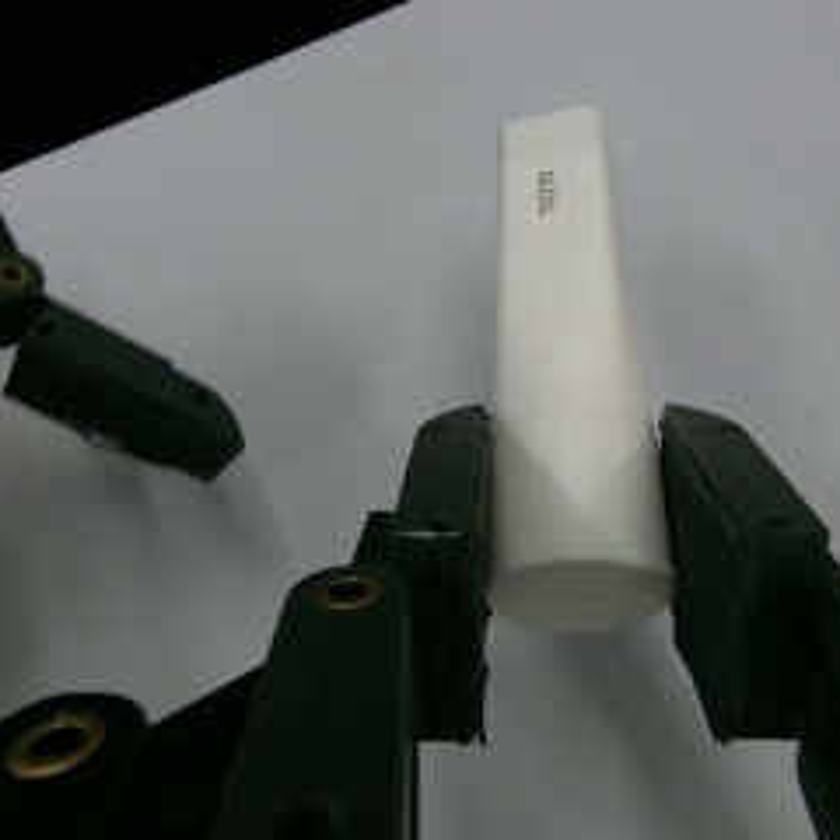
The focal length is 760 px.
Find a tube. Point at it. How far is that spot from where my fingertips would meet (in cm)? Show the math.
Where the fingertips would meet: pixel (569, 463), depth ≈ 11.2 cm
Tube: pixel (572, 383), depth ≈ 8.7 cm
Forward = object depth - fingertip depth = 8.7 - 11.2 = -2.5 cm
Right of the fingertips ≈ -0.2 cm
Down from the fingertips ≈ -1.1 cm
Total distance = √(forward² + right² + down²) = √((-2.5)² + (-0.2)² + (-1.1)²) = 2.7 cm
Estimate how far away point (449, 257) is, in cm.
20.0
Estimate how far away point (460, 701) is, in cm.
7.2
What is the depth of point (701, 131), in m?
0.21
